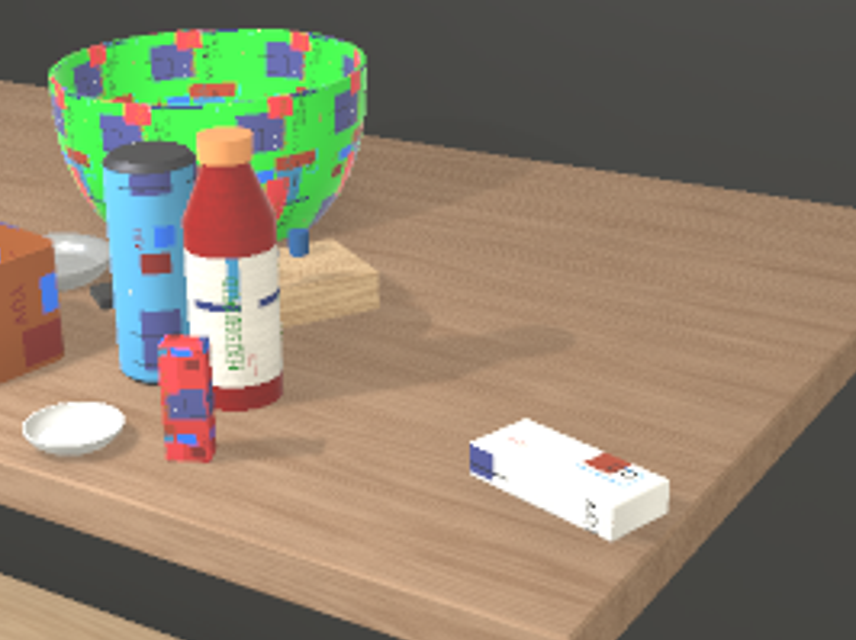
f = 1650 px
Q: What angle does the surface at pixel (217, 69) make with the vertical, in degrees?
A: 4 degrees
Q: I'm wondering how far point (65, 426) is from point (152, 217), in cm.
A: 12.5 centimetres
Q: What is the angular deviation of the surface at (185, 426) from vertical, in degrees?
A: 0 degrees
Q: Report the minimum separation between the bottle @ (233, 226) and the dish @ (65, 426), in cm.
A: 5.1 centimetres
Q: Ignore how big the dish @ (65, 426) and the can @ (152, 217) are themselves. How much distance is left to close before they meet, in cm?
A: 4.7 centimetres
